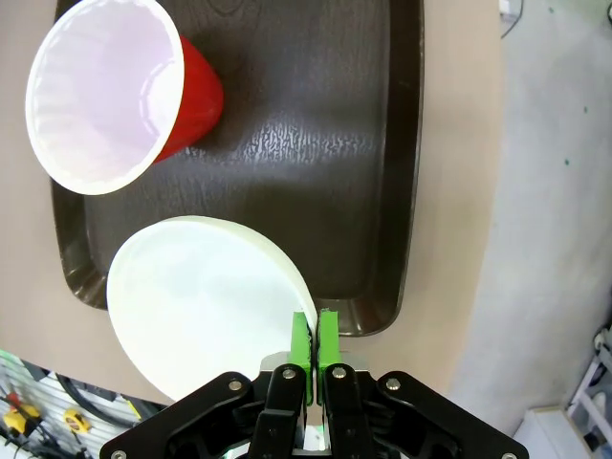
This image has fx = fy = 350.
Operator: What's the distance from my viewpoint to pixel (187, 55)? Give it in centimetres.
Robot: 13.0 cm
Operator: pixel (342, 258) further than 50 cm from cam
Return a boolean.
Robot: False
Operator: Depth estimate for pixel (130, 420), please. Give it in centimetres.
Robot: 55.3 cm
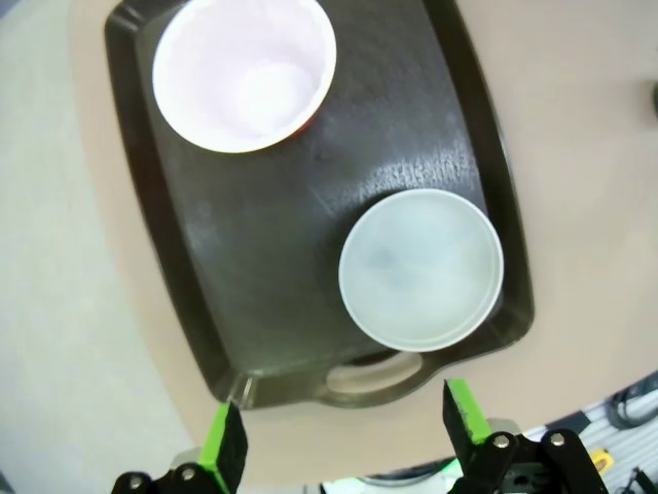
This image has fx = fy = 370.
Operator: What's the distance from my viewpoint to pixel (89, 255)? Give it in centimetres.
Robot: 30.5 cm
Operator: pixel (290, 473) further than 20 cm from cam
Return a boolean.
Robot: True
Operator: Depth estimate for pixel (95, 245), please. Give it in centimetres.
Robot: 30.3 cm
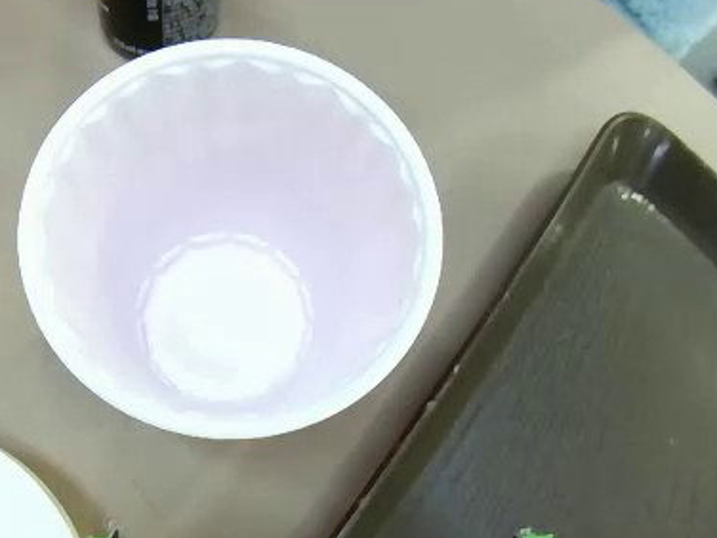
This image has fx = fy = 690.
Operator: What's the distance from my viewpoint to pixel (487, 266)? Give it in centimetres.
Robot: 27.9 cm
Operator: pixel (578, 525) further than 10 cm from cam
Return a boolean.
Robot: True
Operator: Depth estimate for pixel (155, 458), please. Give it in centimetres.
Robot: 23.4 cm
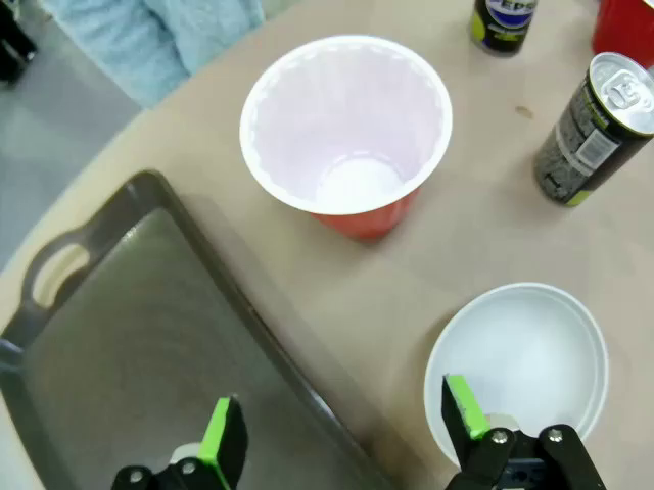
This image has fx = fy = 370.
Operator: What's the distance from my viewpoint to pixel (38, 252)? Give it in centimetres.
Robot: 26.6 cm
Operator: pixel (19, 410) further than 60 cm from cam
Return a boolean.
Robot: False
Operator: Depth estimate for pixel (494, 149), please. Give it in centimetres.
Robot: 25.5 cm
